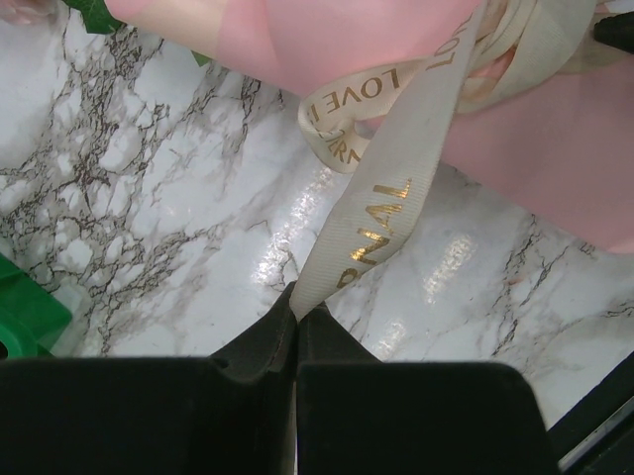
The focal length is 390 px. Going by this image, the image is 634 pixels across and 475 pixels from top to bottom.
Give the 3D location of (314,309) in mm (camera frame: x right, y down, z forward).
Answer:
(-1, 19, 112)

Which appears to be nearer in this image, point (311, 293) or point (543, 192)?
point (311, 293)

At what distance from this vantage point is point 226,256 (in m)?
0.28

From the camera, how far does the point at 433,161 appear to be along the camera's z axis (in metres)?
0.11

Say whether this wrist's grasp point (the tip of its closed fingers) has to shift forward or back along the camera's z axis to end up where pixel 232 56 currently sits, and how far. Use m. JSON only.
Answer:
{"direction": "forward", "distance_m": 0.041}

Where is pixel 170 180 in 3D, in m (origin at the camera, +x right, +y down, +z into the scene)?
(-0.106, -0.044, 0.276)

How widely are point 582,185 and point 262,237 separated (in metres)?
0.19

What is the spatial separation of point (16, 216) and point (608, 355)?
44.4cm

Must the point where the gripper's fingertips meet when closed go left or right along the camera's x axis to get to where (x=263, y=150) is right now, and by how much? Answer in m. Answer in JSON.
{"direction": "left", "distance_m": 0.032}

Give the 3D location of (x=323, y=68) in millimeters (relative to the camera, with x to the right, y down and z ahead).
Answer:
(2, -78, 175)

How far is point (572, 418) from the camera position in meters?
0.27

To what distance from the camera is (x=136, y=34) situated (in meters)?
0.26

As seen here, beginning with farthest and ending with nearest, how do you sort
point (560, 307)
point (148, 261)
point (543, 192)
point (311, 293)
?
point (148, 261) → point (560, 307) → point (543, 192) → point (311, 293)

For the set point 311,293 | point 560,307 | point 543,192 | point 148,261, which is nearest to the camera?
point 311,293

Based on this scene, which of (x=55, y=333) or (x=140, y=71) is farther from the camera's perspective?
(x=55, y=333)

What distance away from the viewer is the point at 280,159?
260 millimetres

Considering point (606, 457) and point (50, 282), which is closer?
point (606, 457)

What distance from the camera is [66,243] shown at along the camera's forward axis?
0.30 metres

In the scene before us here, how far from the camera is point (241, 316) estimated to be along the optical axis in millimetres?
289

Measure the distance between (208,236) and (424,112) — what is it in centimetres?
20.2

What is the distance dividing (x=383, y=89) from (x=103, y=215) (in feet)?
0.76

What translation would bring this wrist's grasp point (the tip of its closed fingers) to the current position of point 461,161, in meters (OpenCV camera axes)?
(0.078, -0.060, 0.048)

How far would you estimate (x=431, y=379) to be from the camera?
3.2 centimetres

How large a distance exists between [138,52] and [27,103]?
97mm

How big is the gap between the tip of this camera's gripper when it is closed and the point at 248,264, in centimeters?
13.8

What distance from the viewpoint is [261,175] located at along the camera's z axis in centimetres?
26.5
